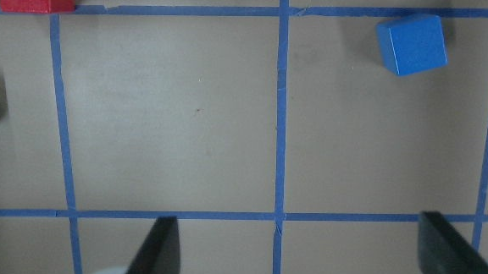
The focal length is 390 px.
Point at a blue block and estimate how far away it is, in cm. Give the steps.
Pixel: (411, 41)
Opposite edges: (381, 51), (443, 36)
Size in pixels = sqrt((443 - 381)**2 + (51 - 36)**2) = 64 px
Physical size ~ 6.1 cm
Depth = focal length * physical size / size in pixels = 390 * 6.1 / 64 = 37.2 cm
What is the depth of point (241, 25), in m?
0.42
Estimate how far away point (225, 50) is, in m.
0.43
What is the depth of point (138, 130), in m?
0.45
